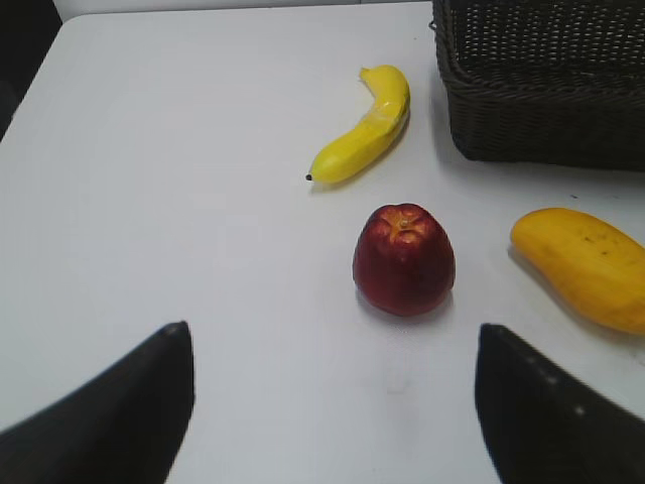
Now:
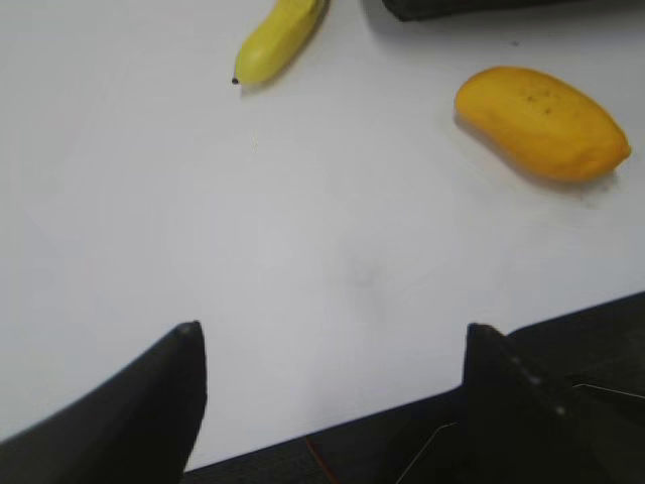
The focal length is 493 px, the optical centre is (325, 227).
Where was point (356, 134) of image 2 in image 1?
hidden
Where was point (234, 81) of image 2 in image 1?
[308, 177]
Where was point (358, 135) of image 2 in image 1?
hidden
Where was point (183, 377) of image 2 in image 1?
on the gripper
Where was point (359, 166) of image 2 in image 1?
hidden
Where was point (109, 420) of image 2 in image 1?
on the gripper
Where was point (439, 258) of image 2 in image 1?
hidden
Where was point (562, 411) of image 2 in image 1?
on the gripper
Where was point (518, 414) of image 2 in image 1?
on the gripper
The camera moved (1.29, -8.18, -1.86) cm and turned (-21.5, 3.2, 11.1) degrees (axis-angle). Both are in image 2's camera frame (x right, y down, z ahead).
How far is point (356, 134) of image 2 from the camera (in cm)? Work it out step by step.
Same point in image 1: hidden, so can't triangulate
Depth ≈ 44.0 cm
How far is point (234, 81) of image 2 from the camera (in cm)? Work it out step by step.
Same point in image 1: (308, 177)
Lens distortion: small
Without the rotation = (308, 177) rotated by (21.5, -3.2, -11.1) degrees = (247, -19)
Disparity in y = -19 - 81 = -100 px
Pixels from centre = -19 - 227 = -246 px
Depth = (focal length · move down - pixels from centre · move ahead) / disparity = (493 · (-8.18) - (-246) · (-1.86)) / (-100) = (-4032.74 - 457.56) / (-100) = -4490.3 / (-100) = 44.9 cm
